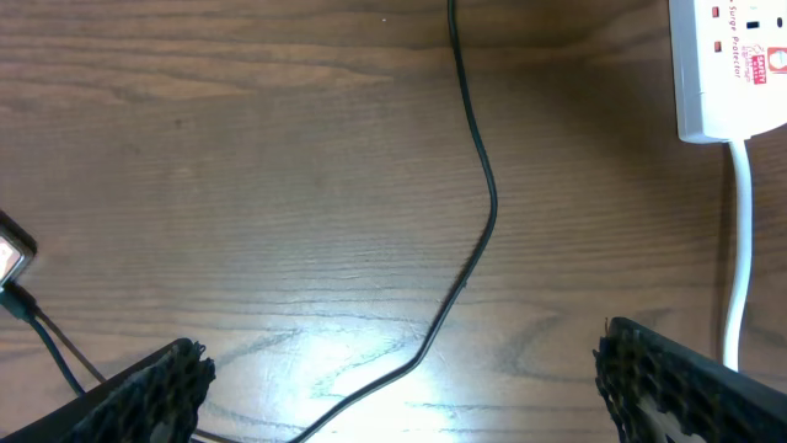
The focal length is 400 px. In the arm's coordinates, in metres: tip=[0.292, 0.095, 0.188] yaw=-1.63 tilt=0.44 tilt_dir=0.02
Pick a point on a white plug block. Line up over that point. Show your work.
White plug block: at (728, 31)
Going straight down, the gripper lands at: (401, 271)
Offset right in the image: about 0.210 m
Offset up in the image: about 0.160 m
Image right, in the arm's axes = (cos(yaw), sin(yaw)) = (cos(-1.63), sin(-1.63)) = (-0.059, -0.998)
Image up, in the arm's axes = (-sin(yaw), cos(yaw)) = (0.998, -0.059)
Move = offset right * image right + offset up * image up = 0.210 * (-0.059, -0.998) + 0.160 * (0.998, -0.059) = (0.147, -0.219) m
Target = tip + move = (0.292, 0.095) + (0.147, -0.219) = (0.439, -0.124) m
Length of the move = sqrt(0.147^2 + (-0.219)^2) = 0.264 m
Lined up before moving (within 0.02 m)? 0.264 >= 0.02, so no
